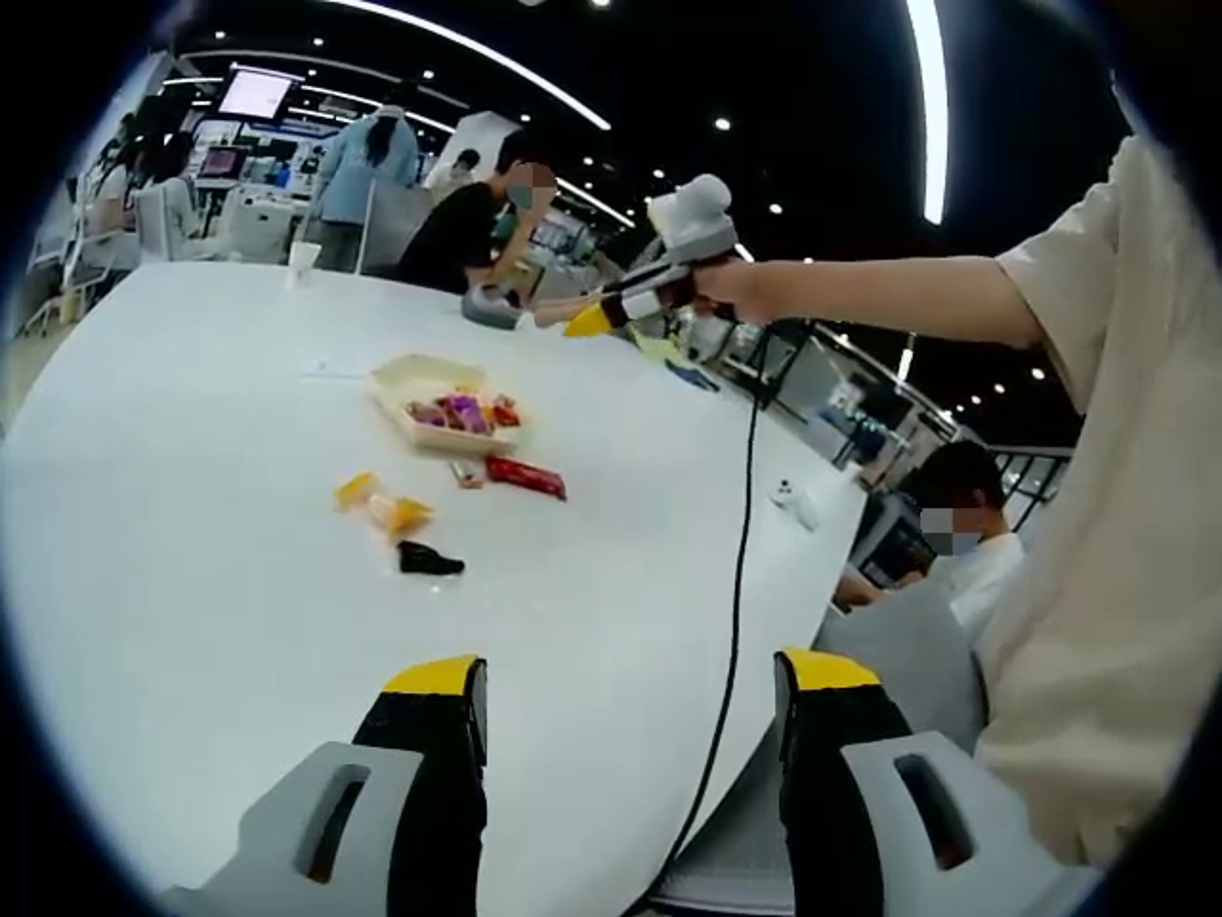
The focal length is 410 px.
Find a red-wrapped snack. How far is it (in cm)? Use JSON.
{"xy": [503, 469], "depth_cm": 40.7}
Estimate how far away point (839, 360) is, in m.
4.52
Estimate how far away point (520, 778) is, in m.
0.17
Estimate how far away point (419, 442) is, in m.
0.37
